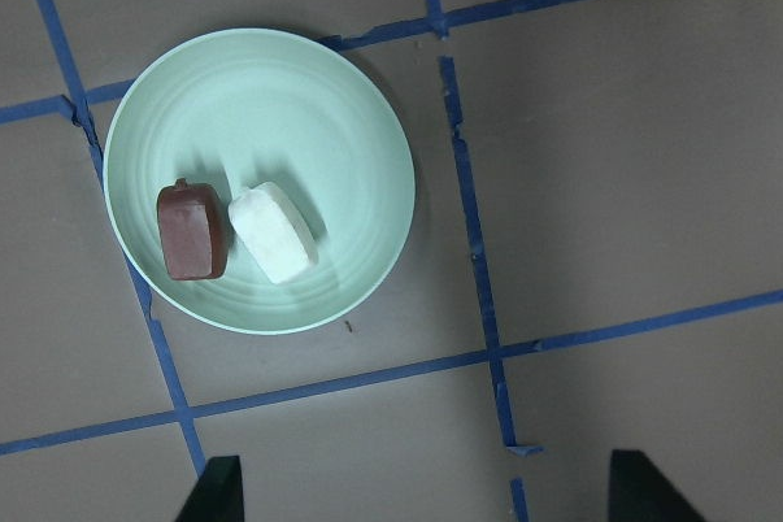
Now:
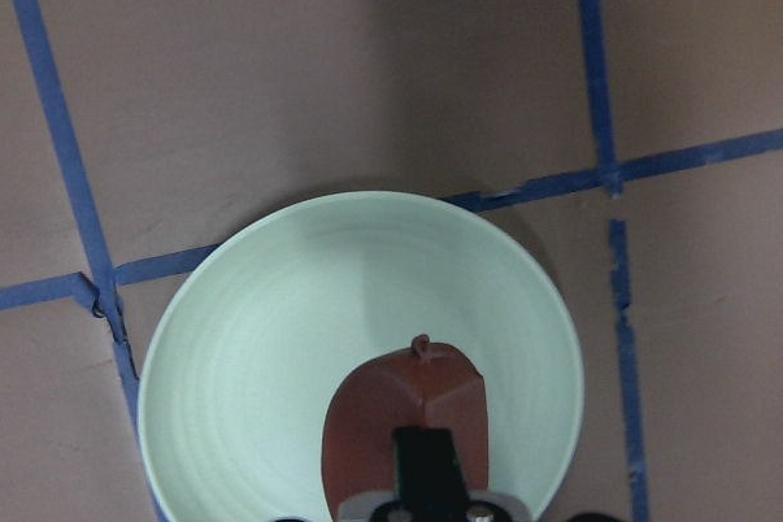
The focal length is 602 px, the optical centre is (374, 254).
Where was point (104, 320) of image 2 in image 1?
[81, 128]
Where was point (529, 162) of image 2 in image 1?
[376, 12]
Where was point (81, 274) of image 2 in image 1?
[63, 96]
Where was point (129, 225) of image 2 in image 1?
[93, 60]
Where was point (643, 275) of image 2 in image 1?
[468, 100]
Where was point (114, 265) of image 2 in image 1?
[86, 89]
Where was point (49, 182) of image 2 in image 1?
[38, 29]
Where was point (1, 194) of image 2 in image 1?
[6, 38]
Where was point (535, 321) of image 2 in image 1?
[379, 129]
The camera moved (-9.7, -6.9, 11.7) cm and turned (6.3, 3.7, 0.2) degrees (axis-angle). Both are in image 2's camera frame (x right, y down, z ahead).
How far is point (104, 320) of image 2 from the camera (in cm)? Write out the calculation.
In image 1: (81, 128)
Lens distortion: small
With the camera's turn undone = (81, 128) rotated by (-6.3, -3.7, -0.2) degrees = (36, 194)
Parallax in y = 194 - 320 = -126 px
Pixels from centre = 194 - 254 = -60 px
Depth = (focal length · move down - pixels from centre · move ahead) / parallax = (602 · (-6.9) - (-60) · 11.7) / (-126) = (-4153.8 - (-702)) / (-126) = -3451.8 / (-126) = 27.4 cm
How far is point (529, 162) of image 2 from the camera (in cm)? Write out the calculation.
In image 1: (376, 12)
Lens distortion: small
With the camera's turn undone = (376, 12) rotated by (-6.3, -3.7, -0.2) degrees = (337, 86)
Parallax in x = 337 - 529 = -192 px
Pixels from centre = 337 - 374 = -37 px
Depth = (focal length · move right - pixels from centre · move ahead) / parallax = (602 · (-9.7) - (-37) · 11.7) / (-192) = (-5839.4 - (-432.9)) / (-192) = -5406.5 / (-192) = 28.2 cm
